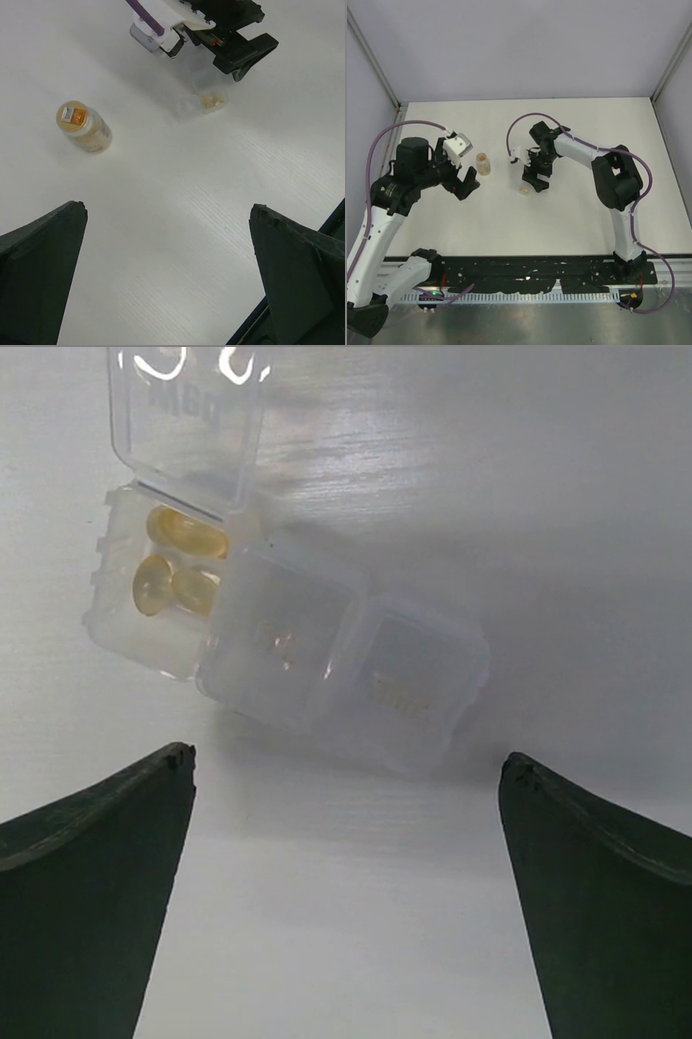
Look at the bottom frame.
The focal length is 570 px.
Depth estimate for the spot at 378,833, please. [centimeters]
Maybe 16.8 centimeters.
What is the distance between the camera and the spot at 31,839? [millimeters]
86 millimeters, roughly.
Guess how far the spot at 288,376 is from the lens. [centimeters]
Depth: 11.8 centimeters.
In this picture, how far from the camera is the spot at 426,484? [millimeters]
Somewhere near 123 millimeters.
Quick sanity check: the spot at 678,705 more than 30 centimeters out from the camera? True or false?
False
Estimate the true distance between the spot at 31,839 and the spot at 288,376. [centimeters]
That's roughly 10.1 centimeters.
